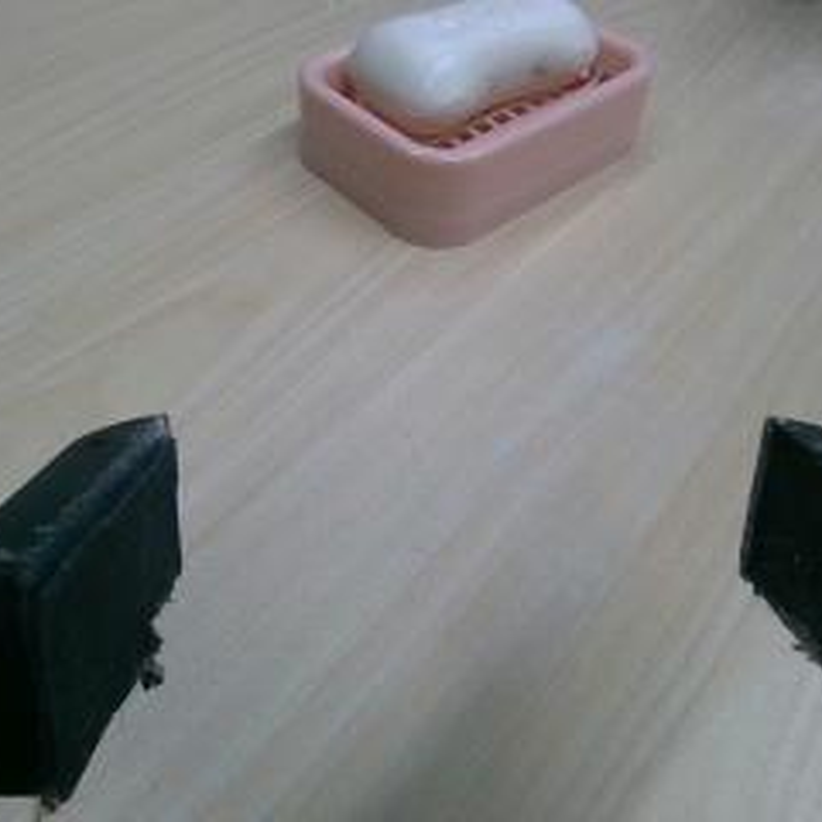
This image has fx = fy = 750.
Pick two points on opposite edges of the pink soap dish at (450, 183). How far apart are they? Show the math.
Physical size ≈ 12.9 cm
Opposite edges: (302, 152), (634, 130)
Apparent size = sqrt((634 - 302)^2 + (152 - 130)^2) = 333 px
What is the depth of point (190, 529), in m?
0.192
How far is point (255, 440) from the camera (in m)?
0.210
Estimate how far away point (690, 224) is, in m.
0.277
